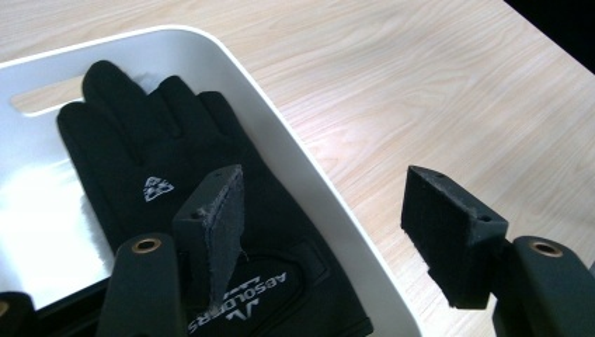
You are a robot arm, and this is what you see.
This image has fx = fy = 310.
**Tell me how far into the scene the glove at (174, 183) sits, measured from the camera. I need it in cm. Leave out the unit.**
16.8

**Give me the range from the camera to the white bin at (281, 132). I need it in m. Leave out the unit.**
0.201

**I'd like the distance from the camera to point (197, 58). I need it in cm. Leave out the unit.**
23.1

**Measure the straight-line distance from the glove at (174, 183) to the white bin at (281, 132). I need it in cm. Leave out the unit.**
7.3

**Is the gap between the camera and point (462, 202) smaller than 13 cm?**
yep

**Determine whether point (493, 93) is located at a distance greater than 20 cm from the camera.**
yep

